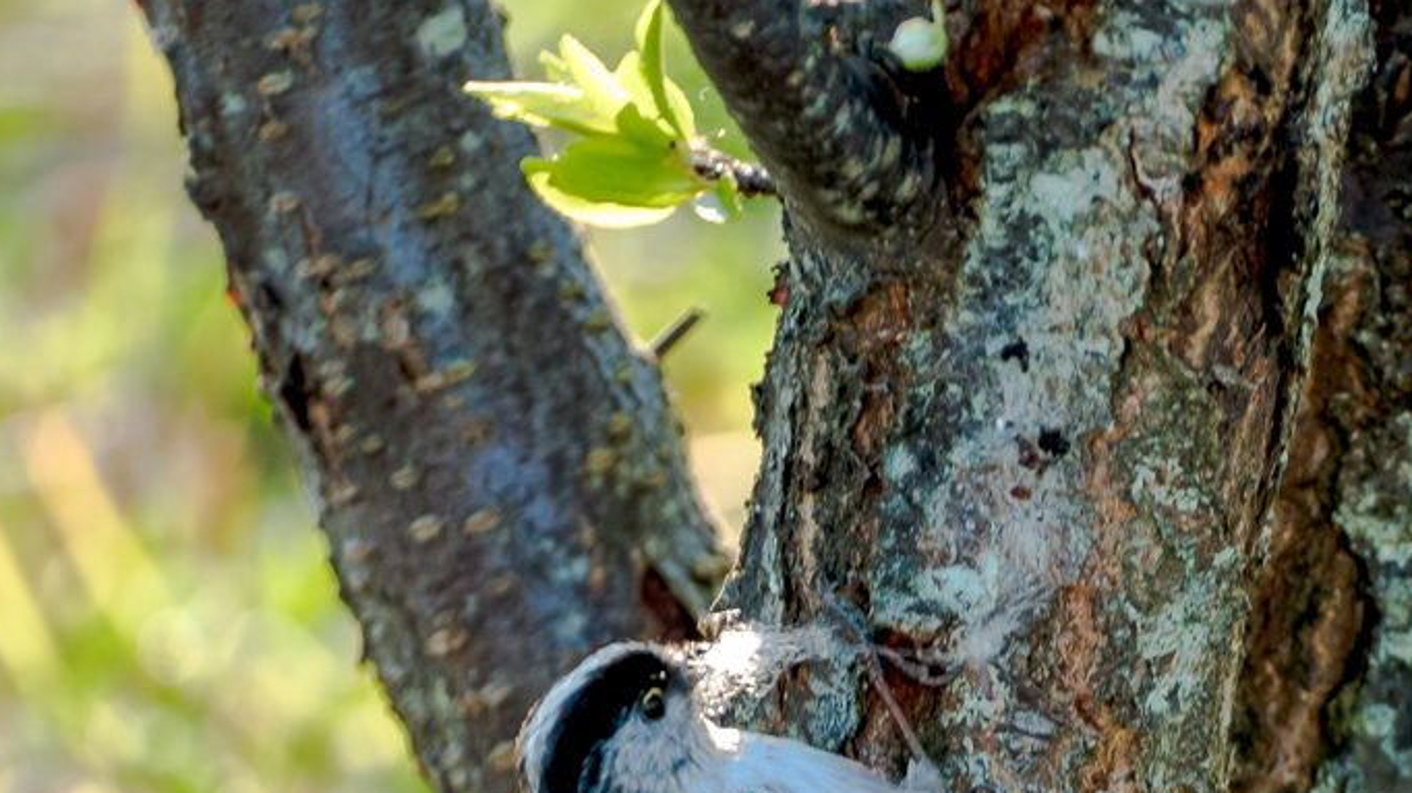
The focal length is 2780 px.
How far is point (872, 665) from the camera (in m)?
0.38
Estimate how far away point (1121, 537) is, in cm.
37.5
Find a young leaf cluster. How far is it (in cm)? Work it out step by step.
Pixel: (613, 131)
Edges: (471, 81), (731, 212)
Apparent span = √((731 − 471)² + (212 − 81)²) = 291 px
True span ≈ 3.9 cm
Distance = focal length × true span ÷ apparent span = 2780 × 3.9 ÷ 291 = 37.3 cm
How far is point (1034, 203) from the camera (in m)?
0.37
